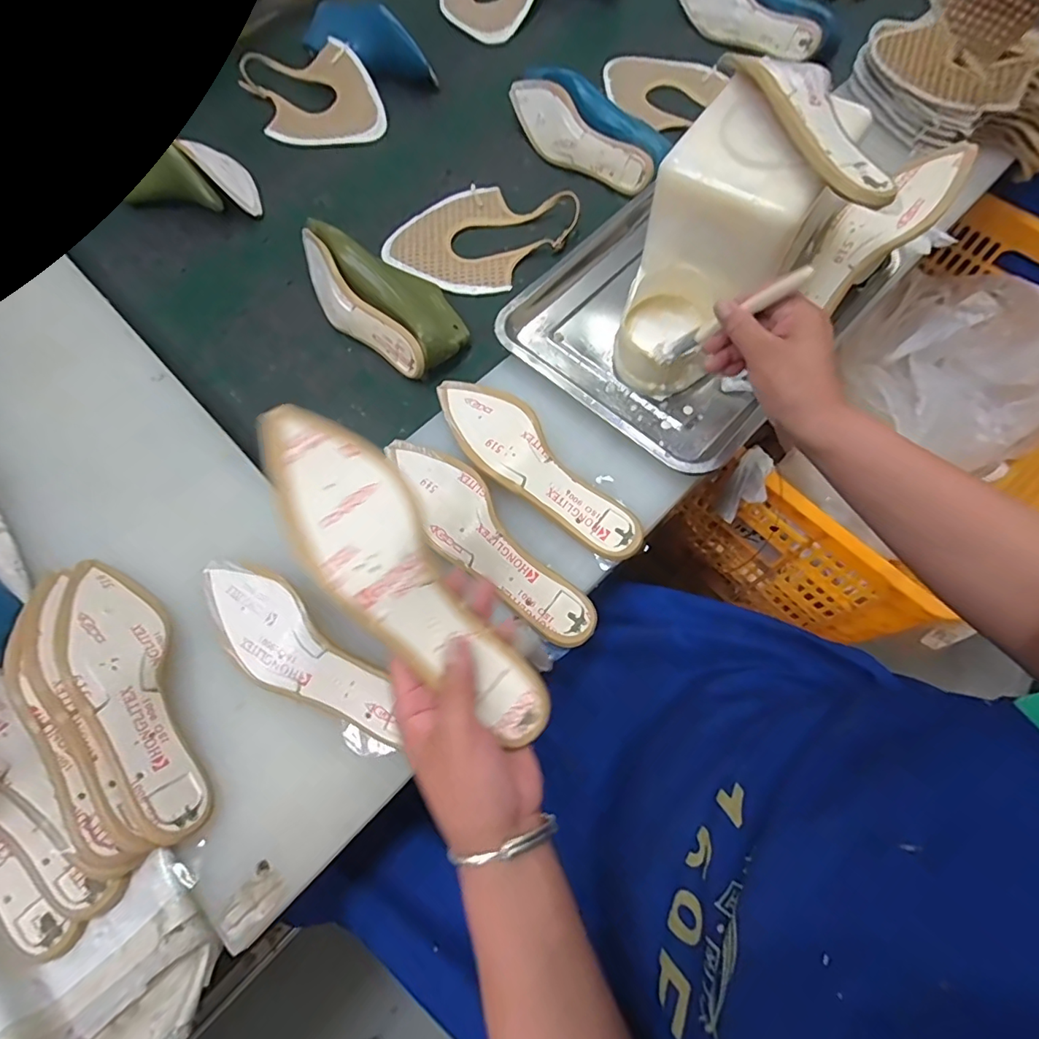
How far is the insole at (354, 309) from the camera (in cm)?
63.9
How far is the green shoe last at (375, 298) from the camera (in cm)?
64.5
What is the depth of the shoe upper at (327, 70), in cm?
83.4
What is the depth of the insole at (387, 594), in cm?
33.1
